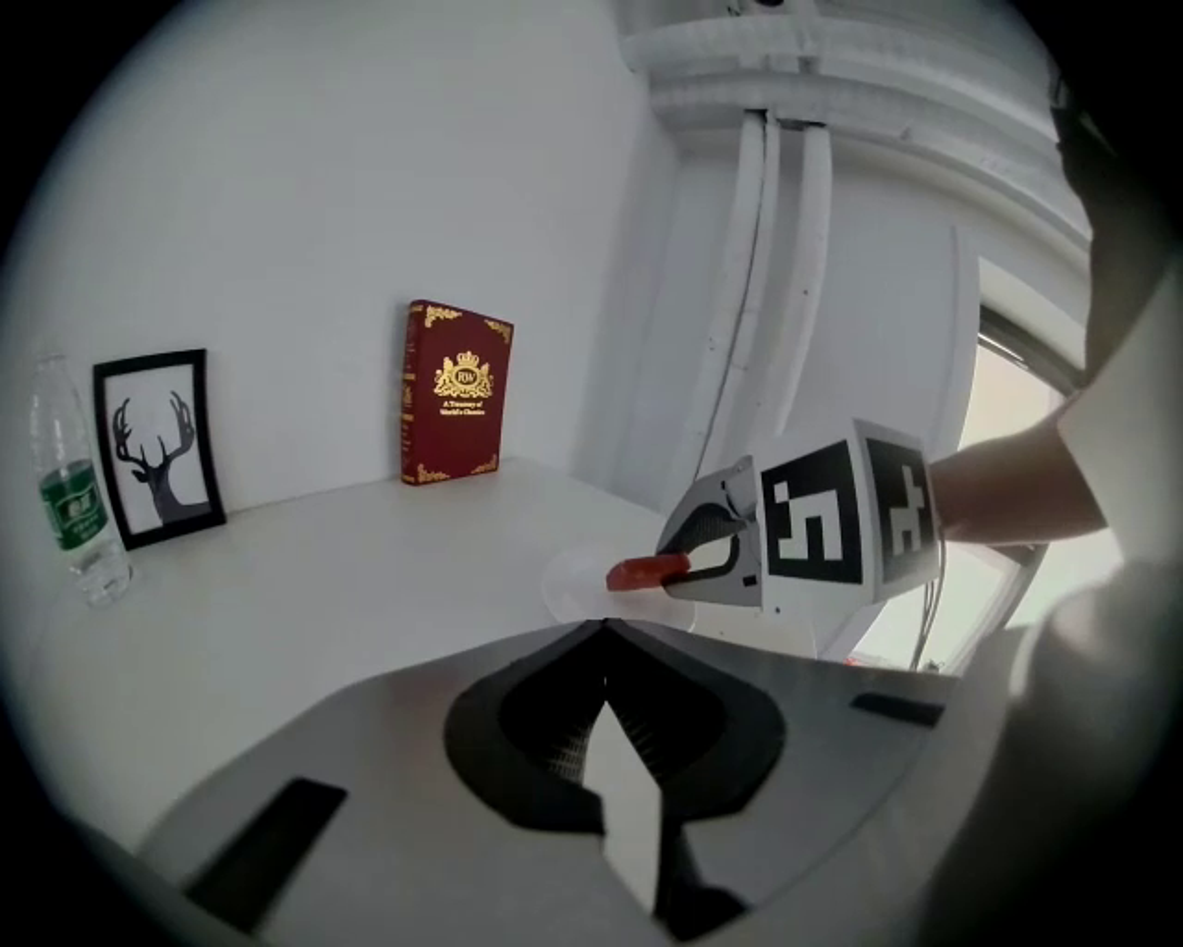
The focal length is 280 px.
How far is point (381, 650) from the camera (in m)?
0.150
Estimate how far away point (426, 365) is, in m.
0.345
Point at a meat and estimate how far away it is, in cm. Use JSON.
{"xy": [646, 572], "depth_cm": 21.3}
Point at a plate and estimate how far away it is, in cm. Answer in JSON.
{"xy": [575, 589], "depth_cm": 25.7}
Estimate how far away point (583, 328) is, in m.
0.646
